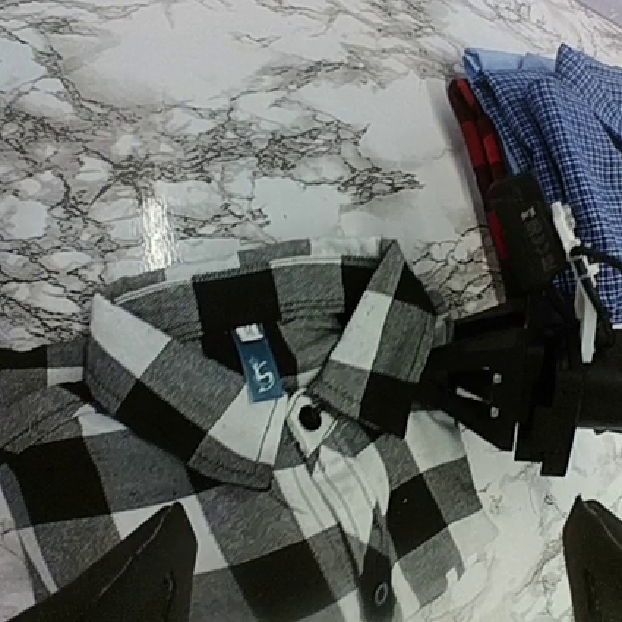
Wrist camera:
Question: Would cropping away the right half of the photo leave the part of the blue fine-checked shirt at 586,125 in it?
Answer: no

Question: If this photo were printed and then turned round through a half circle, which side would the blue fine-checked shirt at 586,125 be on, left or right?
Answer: left

